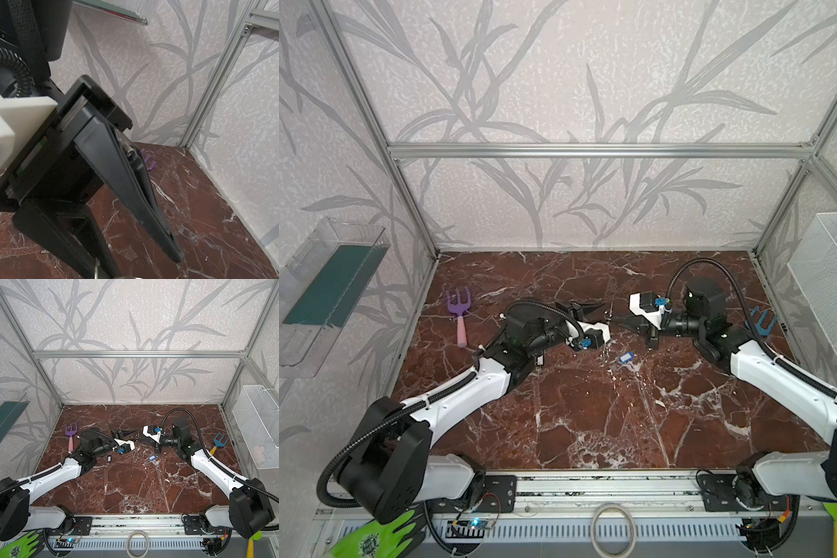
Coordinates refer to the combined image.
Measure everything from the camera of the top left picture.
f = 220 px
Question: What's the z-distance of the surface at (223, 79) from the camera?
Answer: 0.783 m

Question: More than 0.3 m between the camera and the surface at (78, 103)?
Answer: No

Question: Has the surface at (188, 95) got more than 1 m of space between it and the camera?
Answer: No

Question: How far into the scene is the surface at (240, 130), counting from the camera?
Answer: 0.710 m

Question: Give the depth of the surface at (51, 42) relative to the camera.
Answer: 0.159 m

